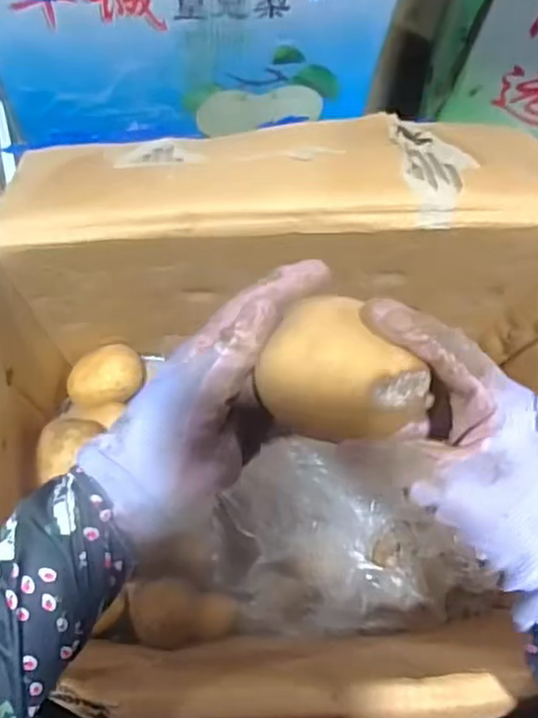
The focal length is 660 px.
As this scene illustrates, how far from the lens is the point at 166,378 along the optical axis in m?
0.341

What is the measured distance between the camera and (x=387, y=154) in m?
0.525

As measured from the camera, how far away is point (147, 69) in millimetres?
790

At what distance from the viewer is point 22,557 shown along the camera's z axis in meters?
0.305

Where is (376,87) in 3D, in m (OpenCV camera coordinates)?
(0.146, -0.380, 1.041)

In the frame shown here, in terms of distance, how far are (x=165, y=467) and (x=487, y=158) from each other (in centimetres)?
36.2

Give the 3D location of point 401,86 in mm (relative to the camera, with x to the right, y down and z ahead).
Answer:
(183, -384, 1050)

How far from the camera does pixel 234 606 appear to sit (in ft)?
2.069

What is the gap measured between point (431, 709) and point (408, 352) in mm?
237

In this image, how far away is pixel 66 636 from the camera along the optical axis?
0.311 m

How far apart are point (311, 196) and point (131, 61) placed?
0.387m

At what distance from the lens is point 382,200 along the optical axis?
50.4 centimetres

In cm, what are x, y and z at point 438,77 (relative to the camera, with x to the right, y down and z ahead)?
(19.9, -33.2, 88.7)

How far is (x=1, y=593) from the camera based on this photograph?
0.982ft

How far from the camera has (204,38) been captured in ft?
2.483

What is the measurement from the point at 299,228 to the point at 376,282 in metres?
0.114
